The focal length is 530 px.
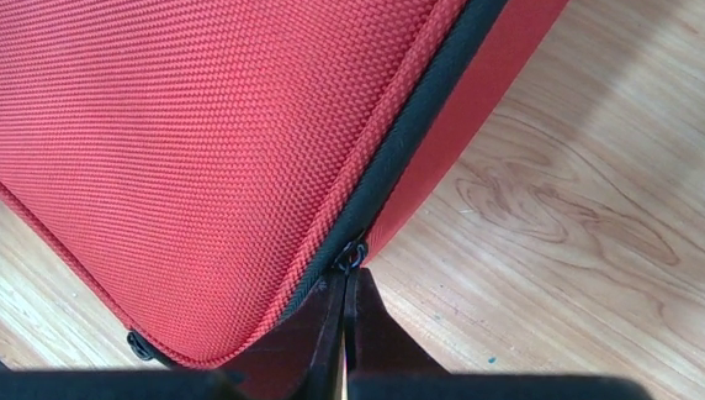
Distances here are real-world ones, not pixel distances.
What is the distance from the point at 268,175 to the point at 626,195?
0.127 metres

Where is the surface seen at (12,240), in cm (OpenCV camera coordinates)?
(-24.1, 2.9, 38.2)

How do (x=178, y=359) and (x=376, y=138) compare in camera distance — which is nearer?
(x=376, y=138)

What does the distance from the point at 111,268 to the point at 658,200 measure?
18.2cm

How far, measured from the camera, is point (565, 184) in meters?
0.189

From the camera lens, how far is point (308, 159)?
122 mm

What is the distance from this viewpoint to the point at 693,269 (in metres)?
0.177

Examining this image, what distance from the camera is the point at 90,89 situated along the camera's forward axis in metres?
0.147

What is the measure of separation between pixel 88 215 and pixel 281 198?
7.5 cm

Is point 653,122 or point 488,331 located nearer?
point 653,122

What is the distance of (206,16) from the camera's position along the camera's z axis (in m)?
0.122

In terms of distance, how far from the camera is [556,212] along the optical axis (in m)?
0.194

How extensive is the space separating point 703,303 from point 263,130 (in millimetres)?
162

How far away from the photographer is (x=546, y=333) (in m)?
0.210

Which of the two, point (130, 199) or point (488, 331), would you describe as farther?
point (488, 331)

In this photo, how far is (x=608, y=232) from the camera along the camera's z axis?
0.613ft

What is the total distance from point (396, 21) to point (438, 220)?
0.125 m

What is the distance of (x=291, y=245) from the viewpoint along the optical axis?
0.133 metres

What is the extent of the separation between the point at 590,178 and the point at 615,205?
0.013 metres

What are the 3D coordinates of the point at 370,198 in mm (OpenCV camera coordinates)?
(4, 0, 121)

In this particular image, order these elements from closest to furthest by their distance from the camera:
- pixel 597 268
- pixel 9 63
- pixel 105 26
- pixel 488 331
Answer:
pixel 105 26 → pixel 9 63 → pixel 597 268 → pixel 488 331

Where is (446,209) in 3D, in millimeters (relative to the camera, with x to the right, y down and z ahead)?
(39, 4, 215)

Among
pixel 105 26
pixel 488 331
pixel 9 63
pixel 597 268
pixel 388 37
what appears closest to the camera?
pixel 388 37
